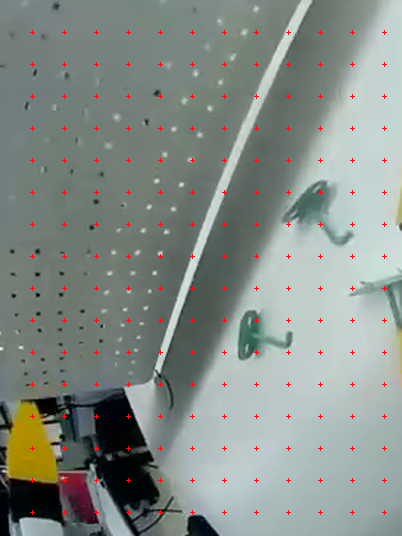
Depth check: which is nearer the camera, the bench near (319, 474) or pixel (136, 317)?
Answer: The bench near (319, 474).
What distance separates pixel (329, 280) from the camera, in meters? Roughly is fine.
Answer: 0.20 meters.
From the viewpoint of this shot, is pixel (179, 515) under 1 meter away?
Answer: Nope.
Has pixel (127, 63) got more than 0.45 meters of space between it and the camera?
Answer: Nope.
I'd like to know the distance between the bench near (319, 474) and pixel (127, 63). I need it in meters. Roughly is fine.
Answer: 0.36 meters.
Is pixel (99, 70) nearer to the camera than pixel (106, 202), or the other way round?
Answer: Pixel (99, 70).
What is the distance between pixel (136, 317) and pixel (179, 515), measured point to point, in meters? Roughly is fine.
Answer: 2.97 meters.
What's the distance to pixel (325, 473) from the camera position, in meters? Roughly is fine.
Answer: 0.20 meters.
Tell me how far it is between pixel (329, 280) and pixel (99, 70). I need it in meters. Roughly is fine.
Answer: 0.23 meters.
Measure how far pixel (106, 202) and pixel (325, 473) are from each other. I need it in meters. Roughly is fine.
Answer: 0.29 meters.
